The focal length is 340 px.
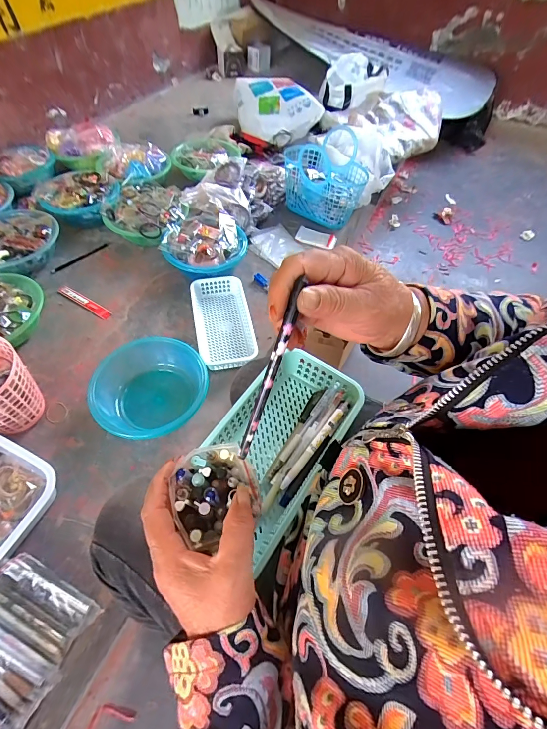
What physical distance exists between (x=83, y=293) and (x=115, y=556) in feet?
2.44

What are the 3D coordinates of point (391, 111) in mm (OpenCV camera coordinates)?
(514, -1106, 1475)

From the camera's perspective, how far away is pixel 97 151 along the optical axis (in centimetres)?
121.0

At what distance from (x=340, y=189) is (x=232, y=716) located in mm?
1138

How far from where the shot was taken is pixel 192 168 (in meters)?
1.20

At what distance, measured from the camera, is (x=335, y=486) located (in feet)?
0.80

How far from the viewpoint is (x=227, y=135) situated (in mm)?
1407

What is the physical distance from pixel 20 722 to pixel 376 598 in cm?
56.4

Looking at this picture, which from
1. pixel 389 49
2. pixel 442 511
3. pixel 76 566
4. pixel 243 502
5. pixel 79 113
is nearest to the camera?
pixel 442 511

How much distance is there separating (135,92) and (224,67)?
0.79 m

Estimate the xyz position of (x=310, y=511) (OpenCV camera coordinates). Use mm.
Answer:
(33, 130, 298)

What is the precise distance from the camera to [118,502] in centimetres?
39.6

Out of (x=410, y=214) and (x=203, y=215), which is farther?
(x=410, y=214)

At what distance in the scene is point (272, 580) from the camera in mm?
356

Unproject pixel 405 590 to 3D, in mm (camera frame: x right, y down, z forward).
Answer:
(64, 109, 163)

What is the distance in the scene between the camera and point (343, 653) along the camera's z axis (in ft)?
0.56

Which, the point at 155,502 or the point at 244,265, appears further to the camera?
the point at 244,265

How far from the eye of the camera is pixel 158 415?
2.284ft

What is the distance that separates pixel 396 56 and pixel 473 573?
2683 millimetres

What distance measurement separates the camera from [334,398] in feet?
1.44

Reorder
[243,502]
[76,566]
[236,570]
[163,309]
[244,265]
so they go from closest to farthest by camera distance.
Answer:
[236,570] < [243,502] < [76,566] < [163,309] < [244,265]

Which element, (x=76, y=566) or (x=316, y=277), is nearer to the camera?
(x=316, y=277)

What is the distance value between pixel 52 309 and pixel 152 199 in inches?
17.01
